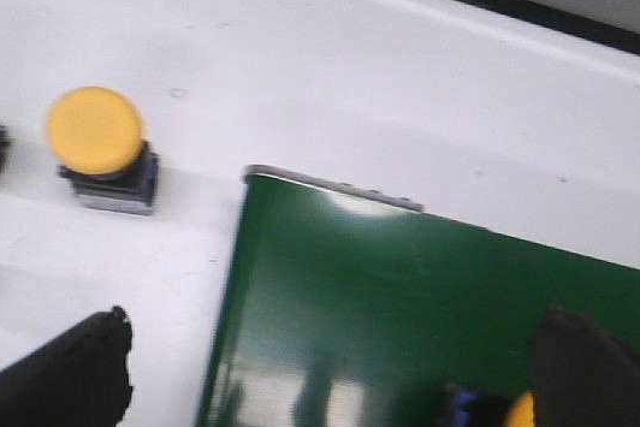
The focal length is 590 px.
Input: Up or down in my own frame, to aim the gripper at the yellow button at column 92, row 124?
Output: up
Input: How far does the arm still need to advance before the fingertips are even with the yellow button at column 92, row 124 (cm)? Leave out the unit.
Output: 14.8
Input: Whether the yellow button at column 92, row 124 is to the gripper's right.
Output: No
